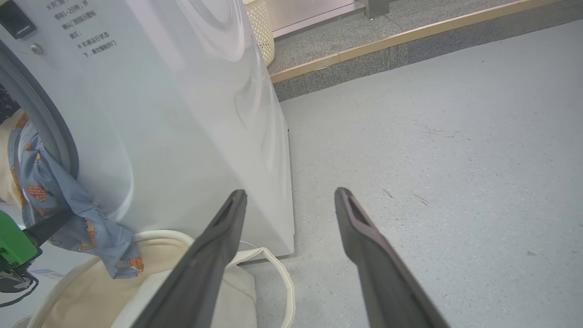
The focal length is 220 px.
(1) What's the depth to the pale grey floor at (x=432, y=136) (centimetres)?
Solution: approx. 59.4 centimetres
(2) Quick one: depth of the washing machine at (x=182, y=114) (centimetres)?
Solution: approx. 20.6 centimetres
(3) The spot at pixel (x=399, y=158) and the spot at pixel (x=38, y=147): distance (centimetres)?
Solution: approx. 67.6 centimetres
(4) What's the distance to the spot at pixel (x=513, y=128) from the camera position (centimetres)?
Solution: approx. 54.2 centimetres
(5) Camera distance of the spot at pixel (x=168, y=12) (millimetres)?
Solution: approx. 189 millimetres
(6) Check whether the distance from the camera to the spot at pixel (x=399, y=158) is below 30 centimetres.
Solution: no
